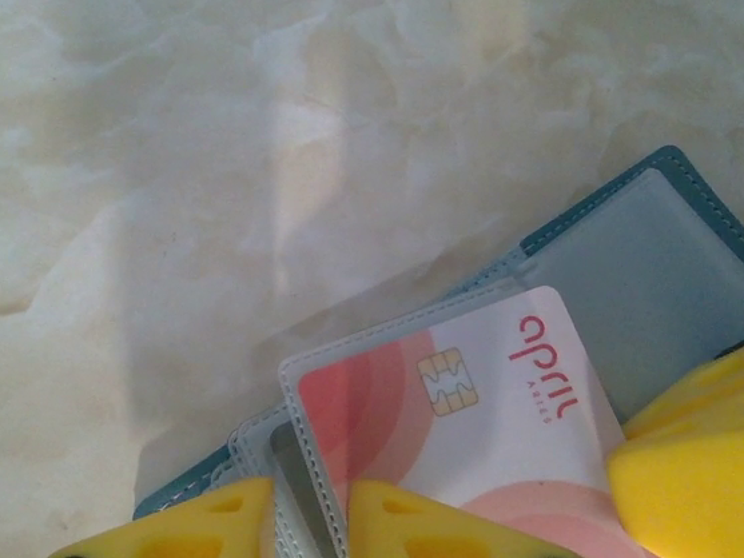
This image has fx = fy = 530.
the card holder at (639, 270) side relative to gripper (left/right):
right
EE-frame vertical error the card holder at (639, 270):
up by 1.1 inches
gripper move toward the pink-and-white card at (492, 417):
right by 1.3 inches, up by 0.5 inches, forward by 0.4 inches
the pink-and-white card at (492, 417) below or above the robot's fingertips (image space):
above
